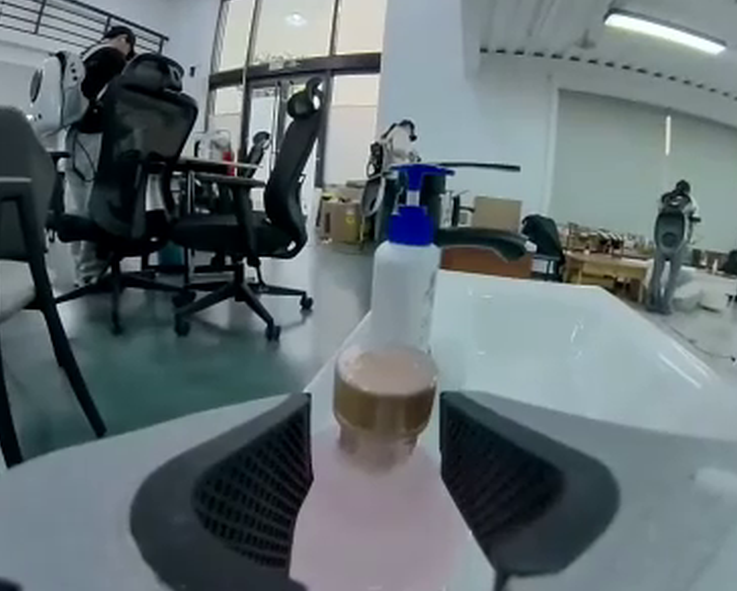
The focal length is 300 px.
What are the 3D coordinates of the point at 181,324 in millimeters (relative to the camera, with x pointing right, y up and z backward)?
(-795, -144, -1205)

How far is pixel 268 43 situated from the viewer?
4097 mm

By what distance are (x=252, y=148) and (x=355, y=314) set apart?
2069mm

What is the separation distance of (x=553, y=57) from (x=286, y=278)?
425.9 centimetres

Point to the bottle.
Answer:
(383, 517)

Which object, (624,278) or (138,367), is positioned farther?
(624,278)

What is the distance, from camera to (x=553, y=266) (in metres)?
3.351

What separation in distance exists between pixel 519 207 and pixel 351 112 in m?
2.918

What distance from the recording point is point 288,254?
137.3 cm

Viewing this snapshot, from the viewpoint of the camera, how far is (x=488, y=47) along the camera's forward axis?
293.3 centimetres

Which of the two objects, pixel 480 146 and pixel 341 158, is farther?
pixel 341 158

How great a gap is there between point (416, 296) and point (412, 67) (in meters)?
4.529

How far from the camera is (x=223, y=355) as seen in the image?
113.0cm

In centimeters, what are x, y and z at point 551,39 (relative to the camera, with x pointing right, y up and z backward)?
(213.9, 288.2, -242.4)

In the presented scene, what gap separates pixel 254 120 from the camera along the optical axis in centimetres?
461.8

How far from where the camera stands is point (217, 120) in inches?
188.09

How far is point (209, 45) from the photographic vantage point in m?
4.208

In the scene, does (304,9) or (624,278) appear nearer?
(624,278)
